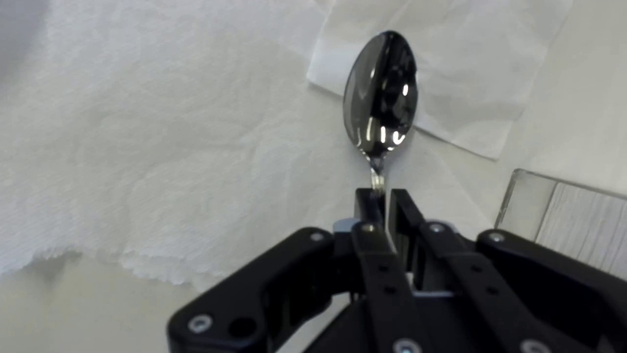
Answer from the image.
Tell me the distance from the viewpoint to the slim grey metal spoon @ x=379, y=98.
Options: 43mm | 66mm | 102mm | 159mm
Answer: 159mm
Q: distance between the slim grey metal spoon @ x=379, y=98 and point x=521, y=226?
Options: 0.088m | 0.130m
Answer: 0.130m
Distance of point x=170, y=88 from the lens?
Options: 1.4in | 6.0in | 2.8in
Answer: 6.0in
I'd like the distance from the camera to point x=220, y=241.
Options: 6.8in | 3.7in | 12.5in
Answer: 6.8in
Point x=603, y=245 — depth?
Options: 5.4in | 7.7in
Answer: 7.7in
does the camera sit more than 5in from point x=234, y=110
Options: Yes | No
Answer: Yes
